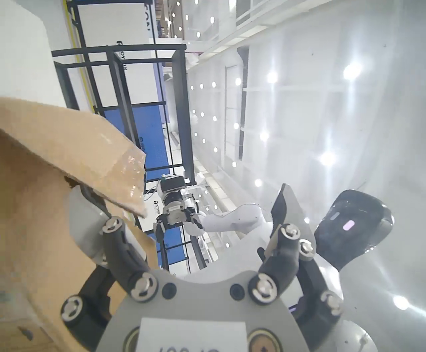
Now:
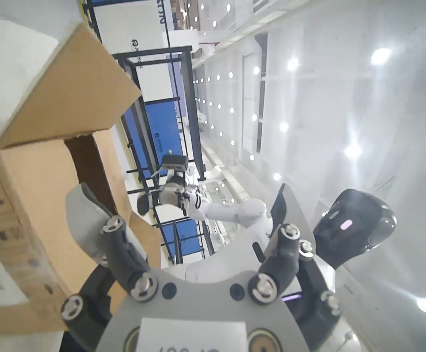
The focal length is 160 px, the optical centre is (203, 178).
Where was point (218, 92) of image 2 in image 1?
[201, 100]
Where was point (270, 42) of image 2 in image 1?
[251, 55]
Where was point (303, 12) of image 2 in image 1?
[282, 28]
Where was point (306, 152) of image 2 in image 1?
[285, 160]
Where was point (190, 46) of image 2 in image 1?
[184, 45]
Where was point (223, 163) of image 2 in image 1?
[206, 169]
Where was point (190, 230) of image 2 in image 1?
[174, 239]
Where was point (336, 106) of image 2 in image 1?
[312, 117]
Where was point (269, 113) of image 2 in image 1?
[250, 123]
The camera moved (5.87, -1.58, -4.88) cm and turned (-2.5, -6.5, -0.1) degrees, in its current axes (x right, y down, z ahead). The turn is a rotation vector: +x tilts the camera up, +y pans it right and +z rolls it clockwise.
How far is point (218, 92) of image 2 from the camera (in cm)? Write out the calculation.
Match in image 1: (201, 100)
Lens distortion: small
With the camera's turn undone = (201, 100) rotated by (2.5, 6.5, 0.1) degrees = (220, 91)
Shift in x = 220 - 218 = 2 px, too small to triangulate
Depth by eye ~ 683.3 cm
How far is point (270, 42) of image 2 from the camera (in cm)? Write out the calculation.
Match in image 1: (251, 55)
Lens distortion: too large to triangulate
Depth by eye ~ 462.9 cm
